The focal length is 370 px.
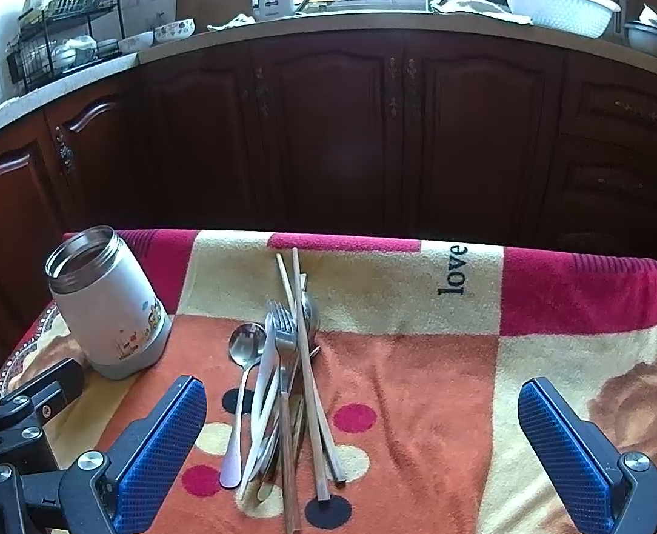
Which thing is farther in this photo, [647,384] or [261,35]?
[261,35]

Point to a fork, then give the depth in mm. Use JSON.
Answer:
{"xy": [283, 330], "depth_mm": 316}

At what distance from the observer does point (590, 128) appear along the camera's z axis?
757 mm

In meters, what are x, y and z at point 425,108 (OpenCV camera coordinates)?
(0.242, -0.410, 0.877)

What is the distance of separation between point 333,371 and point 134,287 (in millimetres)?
202

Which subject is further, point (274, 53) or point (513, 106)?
point (274, 53)

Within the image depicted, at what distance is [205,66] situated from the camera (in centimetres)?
93.5

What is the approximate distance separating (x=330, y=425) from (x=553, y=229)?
98.5 centimetres

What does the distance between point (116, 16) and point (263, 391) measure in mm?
1700

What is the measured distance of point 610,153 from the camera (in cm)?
77.2

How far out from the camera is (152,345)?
0.343 metres

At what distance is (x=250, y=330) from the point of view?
0.351 meters

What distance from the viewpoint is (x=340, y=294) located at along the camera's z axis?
372 mm

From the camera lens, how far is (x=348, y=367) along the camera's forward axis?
33.0cm

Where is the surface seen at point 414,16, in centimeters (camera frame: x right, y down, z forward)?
(19.2, -59.6, 72.3)

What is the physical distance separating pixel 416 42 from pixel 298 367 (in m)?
0.820

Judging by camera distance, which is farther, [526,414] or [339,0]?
[339,0]

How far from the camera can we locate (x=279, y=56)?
881 millimetres
